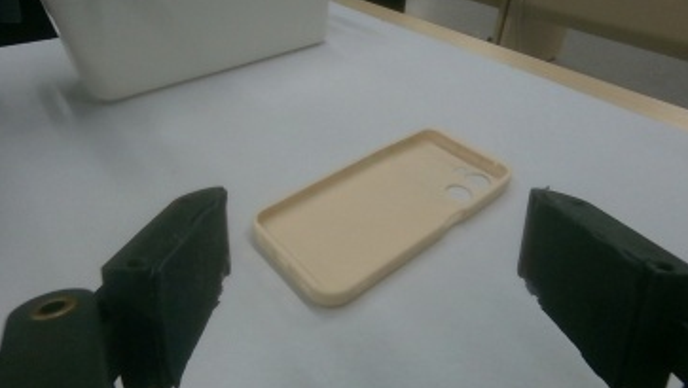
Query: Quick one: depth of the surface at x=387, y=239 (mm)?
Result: Close to 248 mm.
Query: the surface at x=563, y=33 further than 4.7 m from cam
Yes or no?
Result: no
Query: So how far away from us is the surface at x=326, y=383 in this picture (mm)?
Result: It's 182 mm away.
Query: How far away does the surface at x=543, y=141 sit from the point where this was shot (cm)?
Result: About 33 cm.
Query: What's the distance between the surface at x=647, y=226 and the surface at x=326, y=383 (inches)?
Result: They're about 9 in apart.
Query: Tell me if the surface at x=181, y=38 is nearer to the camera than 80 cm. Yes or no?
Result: yes
